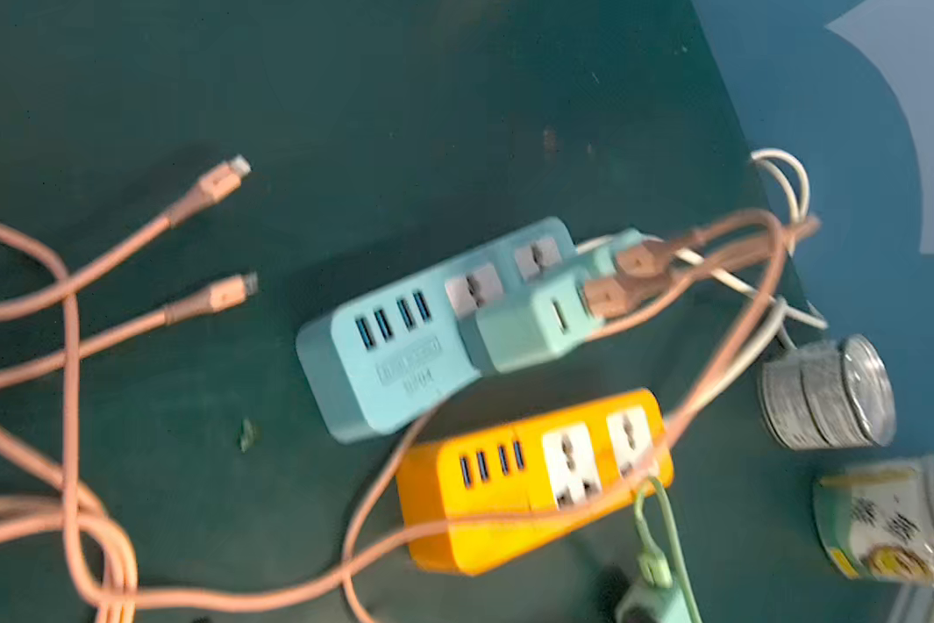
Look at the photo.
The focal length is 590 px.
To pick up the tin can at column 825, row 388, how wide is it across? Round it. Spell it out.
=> Nine centimetres.
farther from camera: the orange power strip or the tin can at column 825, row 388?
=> The tin can.
